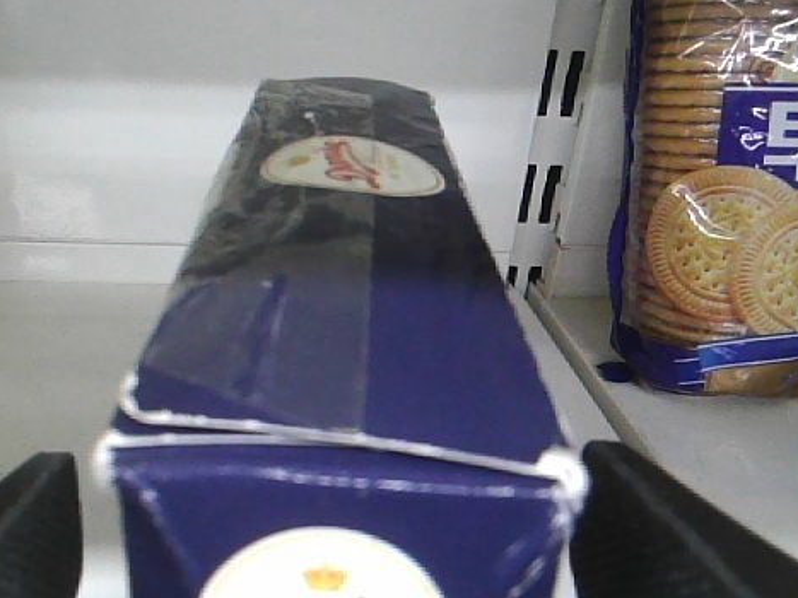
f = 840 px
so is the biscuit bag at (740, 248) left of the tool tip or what no
